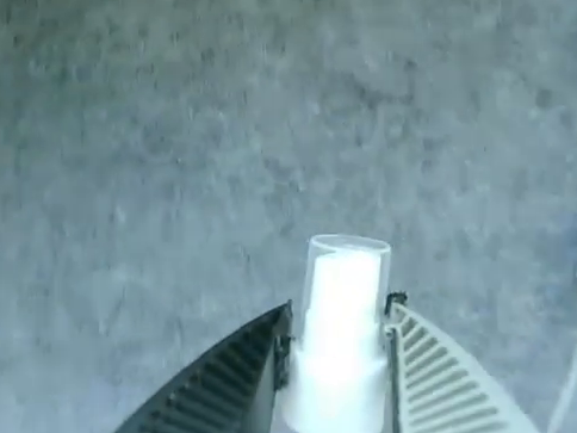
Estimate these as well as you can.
Query: Checking: how far is the surface at (523, 246) from my camera right now, in centimeters? Round it. Format: JSON
Result: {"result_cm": 21}
Query: What is the direct line distance between the surface at (380, 354) and the surface at (103, 128), in centimeters? Round it. Format: JSON
Result: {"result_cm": 18}
Query: Depth estimate for the surface at (148, 60), please. Measure in centimeters. Round it. Format: JSON
Result: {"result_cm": 25}
Query: Let me know whether the surface at (451, 284) is farther from the camera than 43cm. Format: JSON
Result: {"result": false}
Query: Distance from camera to the surface at (399, 332): does it exceed 5.2cm? Format: JSON
Result: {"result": true}
Query: Tell me how far into the scene the surface at (274, 205) sits, measured from the camera. Measure in centimeters. Round it. Format: JSON
Result: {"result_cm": 24}
Query: Is it the surface at (103, 128) or the surface at (380, 354) that's closer to the camera? Format: JSON
Result: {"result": "surface at (380, 354)"}
